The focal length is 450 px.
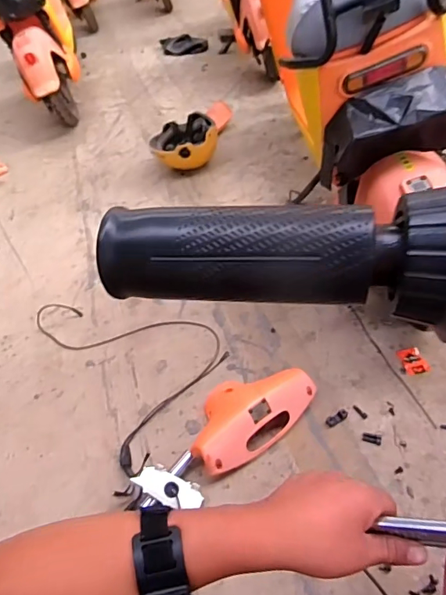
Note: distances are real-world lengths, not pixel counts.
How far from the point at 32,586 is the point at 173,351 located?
0.866 meters

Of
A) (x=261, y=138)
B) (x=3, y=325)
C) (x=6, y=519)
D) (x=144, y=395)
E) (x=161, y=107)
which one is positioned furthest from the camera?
(x=161, y=107)

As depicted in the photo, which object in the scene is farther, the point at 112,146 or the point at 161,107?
the point at 161,107

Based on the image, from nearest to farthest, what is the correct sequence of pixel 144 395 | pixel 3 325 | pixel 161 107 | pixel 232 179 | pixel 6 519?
pixel 6 519 → pixel 144 395 → pixel 3 325 → pixel 232 179 → pixel 161 107

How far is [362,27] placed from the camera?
0.842 m

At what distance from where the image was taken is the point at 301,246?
0.151 m

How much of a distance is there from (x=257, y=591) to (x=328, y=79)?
37.18 inches

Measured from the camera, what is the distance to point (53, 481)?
907 millimetres

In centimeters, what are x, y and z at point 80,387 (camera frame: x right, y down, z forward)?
(-35.4, 22.5, 108.7)

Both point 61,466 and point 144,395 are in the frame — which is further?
point 144,395

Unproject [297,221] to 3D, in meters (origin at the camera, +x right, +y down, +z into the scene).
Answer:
(0.025, -0.025, 0.154)

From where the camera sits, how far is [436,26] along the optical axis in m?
0.868

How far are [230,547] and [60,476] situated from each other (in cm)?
72.0

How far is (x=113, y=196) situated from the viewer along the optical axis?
174.0cm

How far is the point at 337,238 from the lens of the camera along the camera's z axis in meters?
0.149

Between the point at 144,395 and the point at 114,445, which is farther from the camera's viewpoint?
the point at 144,395

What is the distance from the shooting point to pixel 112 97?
100.75 inches

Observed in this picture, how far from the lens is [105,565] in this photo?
0.990 ft

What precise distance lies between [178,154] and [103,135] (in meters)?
0.633

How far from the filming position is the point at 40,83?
197.8 centimetres

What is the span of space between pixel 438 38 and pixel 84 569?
99.9cm

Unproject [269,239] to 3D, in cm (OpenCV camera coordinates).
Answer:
(1.5, -1.9, 15.4)

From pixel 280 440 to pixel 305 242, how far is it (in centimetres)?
86.5
